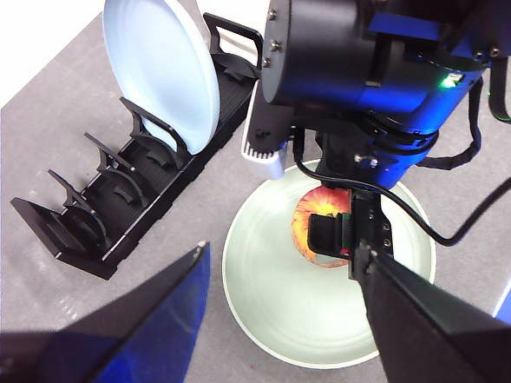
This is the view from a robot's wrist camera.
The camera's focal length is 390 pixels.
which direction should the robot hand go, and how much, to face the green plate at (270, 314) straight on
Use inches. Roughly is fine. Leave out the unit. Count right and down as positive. [-1, 7]
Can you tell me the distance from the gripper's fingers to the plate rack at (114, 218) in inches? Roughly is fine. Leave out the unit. 16
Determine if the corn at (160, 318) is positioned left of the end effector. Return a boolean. no corn in this image
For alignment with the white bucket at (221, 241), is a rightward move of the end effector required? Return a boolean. white bucket not visible
